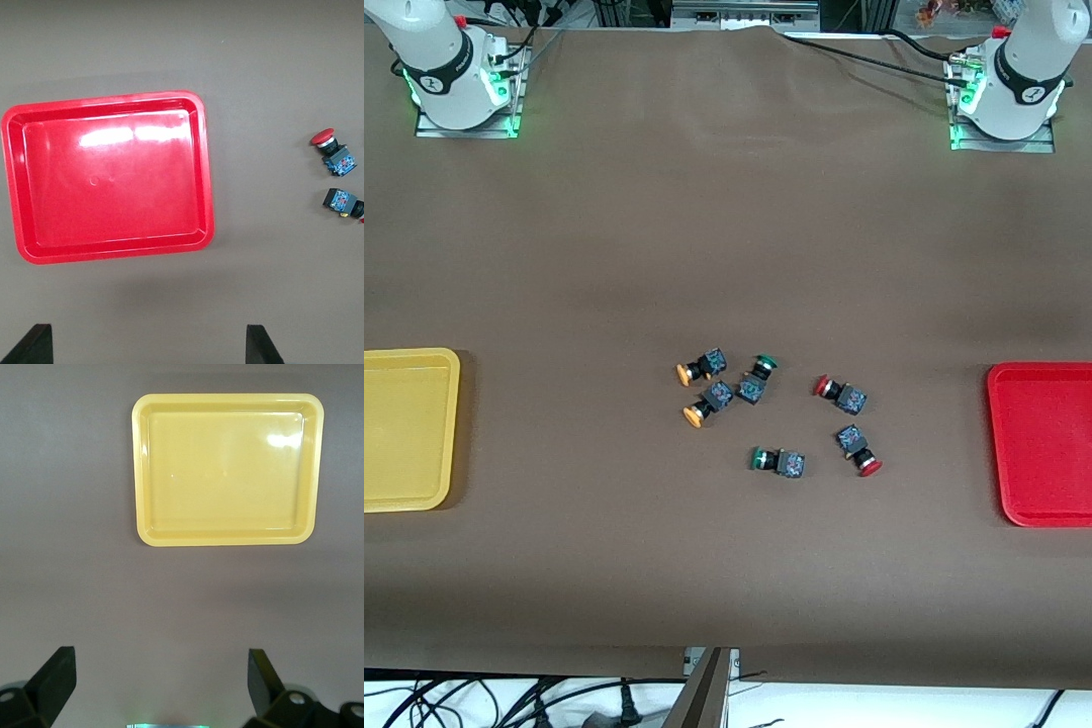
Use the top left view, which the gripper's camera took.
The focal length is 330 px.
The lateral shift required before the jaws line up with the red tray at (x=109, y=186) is 9.5 centimeters to the left.
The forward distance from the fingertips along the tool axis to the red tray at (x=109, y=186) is 41.1 centimeters.
